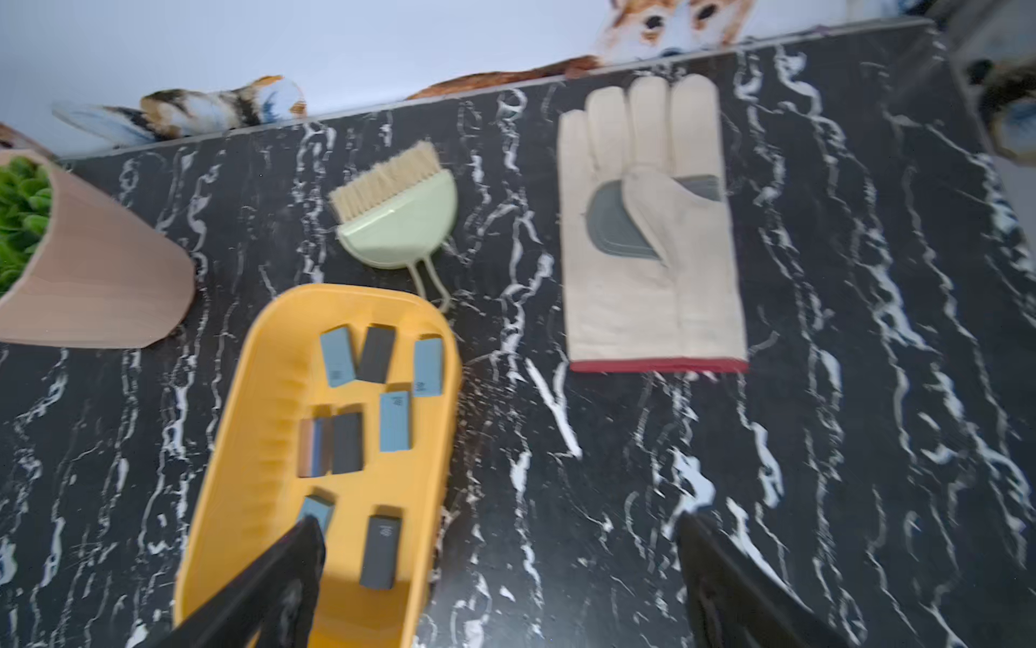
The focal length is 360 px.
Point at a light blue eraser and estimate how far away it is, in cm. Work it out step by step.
Location: (336, 347)
Edges: (333, 329), (342, 384)
Size in the image = sqrt((342 - 333)^2 + (384 - 329)^2) = 56 px
Physical size: about 4.6 cm
Depth = focal length * physical size / size in the image = 360 * 4.6 / 56 = 29.6 cm
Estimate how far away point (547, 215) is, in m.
0.332
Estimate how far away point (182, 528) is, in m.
0.315
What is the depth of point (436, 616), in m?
0.268
